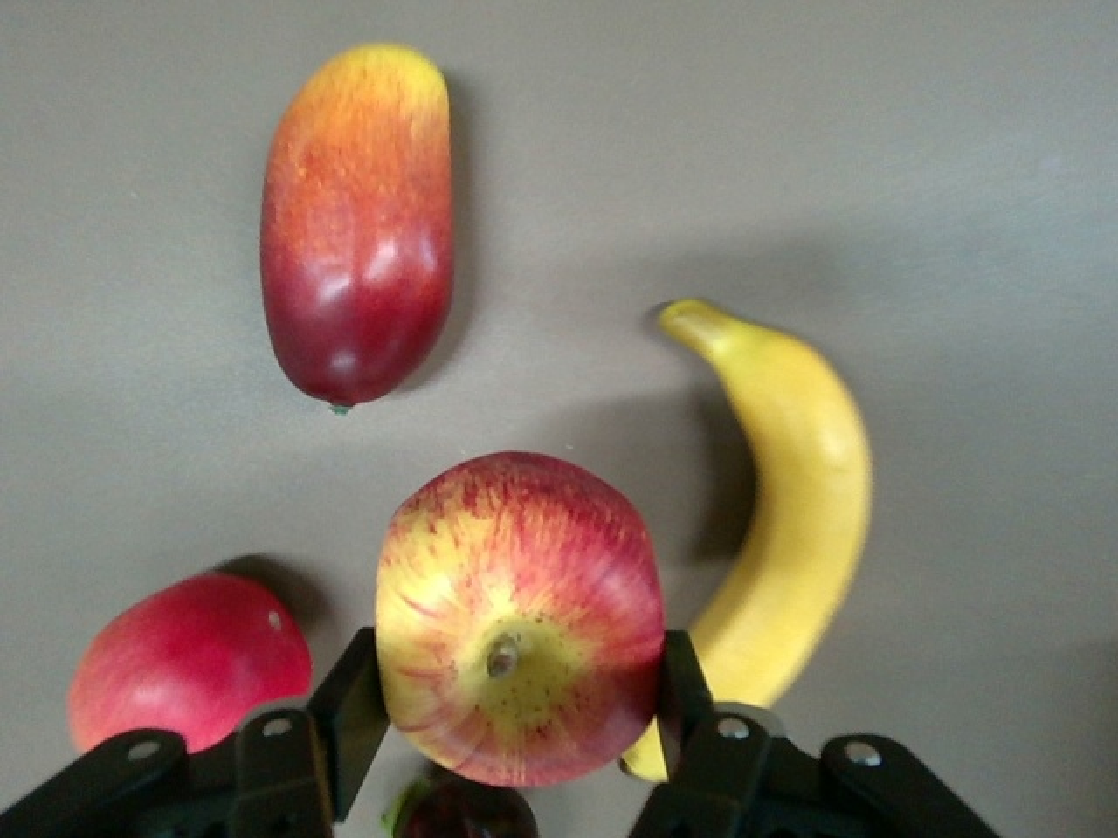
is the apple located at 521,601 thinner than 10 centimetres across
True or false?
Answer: true
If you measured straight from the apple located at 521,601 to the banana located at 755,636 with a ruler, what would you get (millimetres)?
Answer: Close to 143 millimetres.
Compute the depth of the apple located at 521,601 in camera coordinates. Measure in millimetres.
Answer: Roughly 135 millimetres.
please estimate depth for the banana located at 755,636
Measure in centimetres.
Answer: Estimated at 24.7 centimetres.
